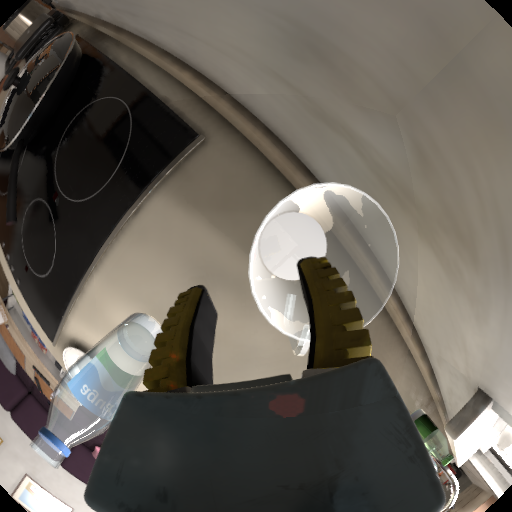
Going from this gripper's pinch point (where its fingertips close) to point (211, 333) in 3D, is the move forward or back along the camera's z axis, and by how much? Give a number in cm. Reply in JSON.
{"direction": "back", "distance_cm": 1.8}

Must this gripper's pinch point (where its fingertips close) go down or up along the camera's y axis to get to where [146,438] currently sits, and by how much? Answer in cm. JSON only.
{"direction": "down", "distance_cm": 2.0}

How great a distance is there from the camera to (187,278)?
25.8cm

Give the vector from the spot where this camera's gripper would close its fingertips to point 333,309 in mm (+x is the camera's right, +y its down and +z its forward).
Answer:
(33, -4, -59)

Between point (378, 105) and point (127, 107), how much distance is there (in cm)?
32.5

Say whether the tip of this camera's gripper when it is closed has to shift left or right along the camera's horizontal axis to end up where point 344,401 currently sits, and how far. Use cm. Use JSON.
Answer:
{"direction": "right", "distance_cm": 2.0}

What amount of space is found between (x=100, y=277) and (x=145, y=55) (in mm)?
370

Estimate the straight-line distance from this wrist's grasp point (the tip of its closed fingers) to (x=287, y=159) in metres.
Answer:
0.14

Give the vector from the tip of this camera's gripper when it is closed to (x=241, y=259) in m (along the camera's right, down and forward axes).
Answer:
(-0.017, -0.021, 0.118)

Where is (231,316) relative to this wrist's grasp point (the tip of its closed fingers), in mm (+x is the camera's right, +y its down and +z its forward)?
(-32, 55, 129)

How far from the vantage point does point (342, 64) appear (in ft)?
0.20

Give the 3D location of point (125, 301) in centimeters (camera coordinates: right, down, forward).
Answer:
(-19.5, 6.8, 26.1)

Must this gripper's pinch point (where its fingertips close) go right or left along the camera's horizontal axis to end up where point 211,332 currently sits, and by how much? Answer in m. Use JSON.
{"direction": "left", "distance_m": 0.027}

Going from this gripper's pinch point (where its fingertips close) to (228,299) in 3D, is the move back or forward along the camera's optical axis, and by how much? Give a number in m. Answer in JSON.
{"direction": "forward", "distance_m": 0.125}

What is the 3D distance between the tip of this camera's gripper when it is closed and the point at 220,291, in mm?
133

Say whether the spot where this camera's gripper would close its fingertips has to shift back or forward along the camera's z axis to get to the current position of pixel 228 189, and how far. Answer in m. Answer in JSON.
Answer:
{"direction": "forward", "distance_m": 0.104}

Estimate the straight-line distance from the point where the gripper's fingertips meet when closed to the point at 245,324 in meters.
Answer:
0.15

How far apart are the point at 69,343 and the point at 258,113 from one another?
0.51 m

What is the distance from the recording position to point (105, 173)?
226 millimetres

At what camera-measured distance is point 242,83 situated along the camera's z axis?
142 millimetres
